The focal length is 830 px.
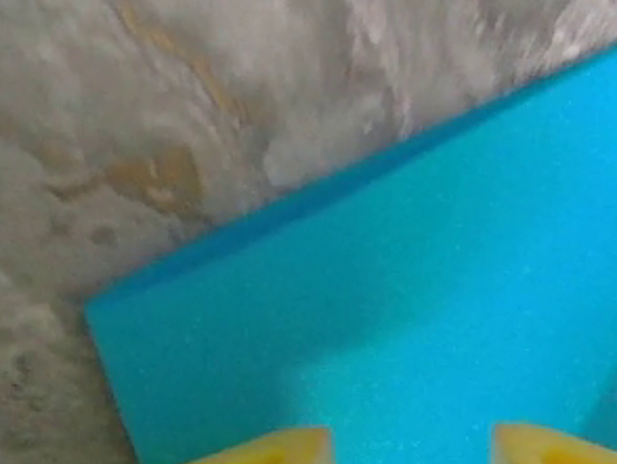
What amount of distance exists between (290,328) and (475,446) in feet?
0.147

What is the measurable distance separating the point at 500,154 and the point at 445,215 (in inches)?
0.45

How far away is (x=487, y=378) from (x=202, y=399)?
47 mm

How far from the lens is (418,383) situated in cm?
11.5

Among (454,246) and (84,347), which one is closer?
(84,347)

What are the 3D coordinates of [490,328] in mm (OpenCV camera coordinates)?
(27, 14, 120)

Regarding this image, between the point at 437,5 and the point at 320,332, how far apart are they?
42mm

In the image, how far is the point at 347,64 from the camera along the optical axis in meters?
0.093

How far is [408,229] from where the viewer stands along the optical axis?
105 mm

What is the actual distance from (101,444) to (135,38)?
0.044m

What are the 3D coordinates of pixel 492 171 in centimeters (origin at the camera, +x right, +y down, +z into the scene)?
(2.5, -0.8, 11.0)

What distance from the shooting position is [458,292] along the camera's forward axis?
11.4 centimetres

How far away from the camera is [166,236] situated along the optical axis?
89 millimetres

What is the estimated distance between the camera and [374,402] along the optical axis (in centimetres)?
11.2

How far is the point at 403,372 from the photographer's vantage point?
0.371 ft

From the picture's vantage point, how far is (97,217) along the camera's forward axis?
8.4cm

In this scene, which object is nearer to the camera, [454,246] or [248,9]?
[248,9]

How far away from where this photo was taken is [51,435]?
0.297 feet

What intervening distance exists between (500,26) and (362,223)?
0.103 feet

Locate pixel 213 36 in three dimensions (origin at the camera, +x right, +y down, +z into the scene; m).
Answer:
(-0.010, -0.020, 0.084)

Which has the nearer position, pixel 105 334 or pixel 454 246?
pixel 105 334
